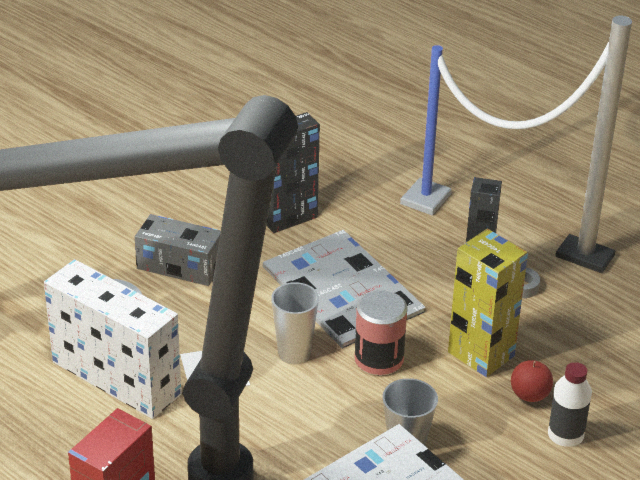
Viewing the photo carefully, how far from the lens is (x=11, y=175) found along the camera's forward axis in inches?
80.19

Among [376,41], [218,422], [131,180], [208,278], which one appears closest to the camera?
[218,422]

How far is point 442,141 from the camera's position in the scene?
9.487 feet

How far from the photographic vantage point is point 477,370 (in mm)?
2431

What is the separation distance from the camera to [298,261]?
8.558ft

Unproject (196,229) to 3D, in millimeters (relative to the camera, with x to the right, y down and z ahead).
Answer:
(-195, -17, 2576)

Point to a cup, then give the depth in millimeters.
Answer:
(410, 406), 2318 millimeters

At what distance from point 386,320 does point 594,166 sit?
434 millimetres

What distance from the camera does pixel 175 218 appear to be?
106.51 inches

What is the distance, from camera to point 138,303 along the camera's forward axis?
2298 mm

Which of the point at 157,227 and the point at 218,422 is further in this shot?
the point at 157,227

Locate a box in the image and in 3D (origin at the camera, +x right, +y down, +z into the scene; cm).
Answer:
(177, 249), at (-22.3, 1.5, 254.6)

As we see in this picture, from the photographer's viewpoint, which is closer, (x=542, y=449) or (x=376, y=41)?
(x=542, y=449)

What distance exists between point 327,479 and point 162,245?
569mm

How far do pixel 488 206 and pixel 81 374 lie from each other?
2.158ft

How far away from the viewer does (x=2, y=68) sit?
9.995 feet

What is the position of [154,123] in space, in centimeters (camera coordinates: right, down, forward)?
(-29.6, -20.8, 291.7)

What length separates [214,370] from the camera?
2.091 m

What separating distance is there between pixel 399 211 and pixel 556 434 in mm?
568
